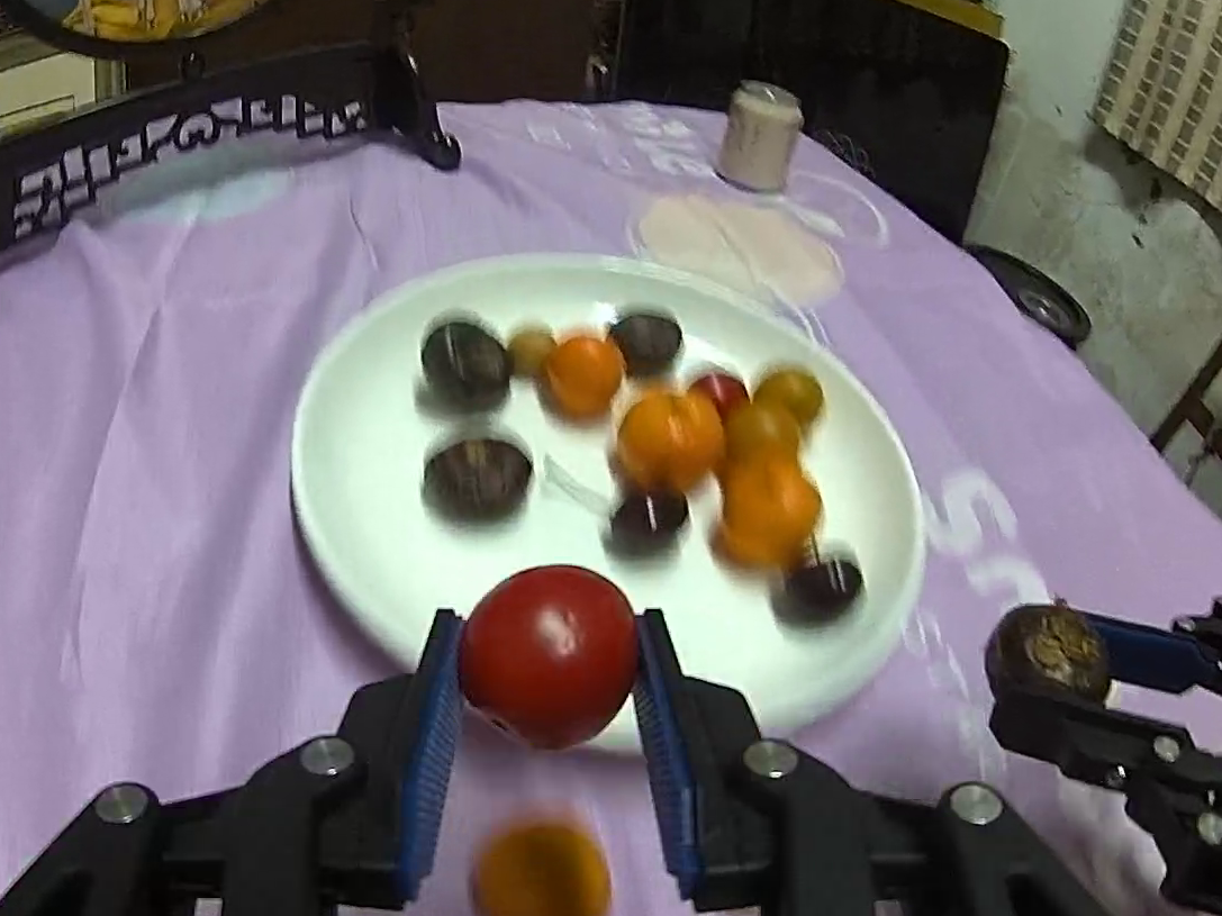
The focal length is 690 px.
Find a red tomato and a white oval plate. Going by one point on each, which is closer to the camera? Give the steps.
Red tomato: at (548, 653), depth ~ 10.4 cm
White oval plate: at (361, 451), depth ~ 26.7 cm
Compare the depths: 10.4 < 26.7
Answer: red tomato
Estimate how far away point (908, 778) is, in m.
0.21
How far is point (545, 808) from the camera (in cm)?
19.4
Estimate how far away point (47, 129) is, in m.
0.34
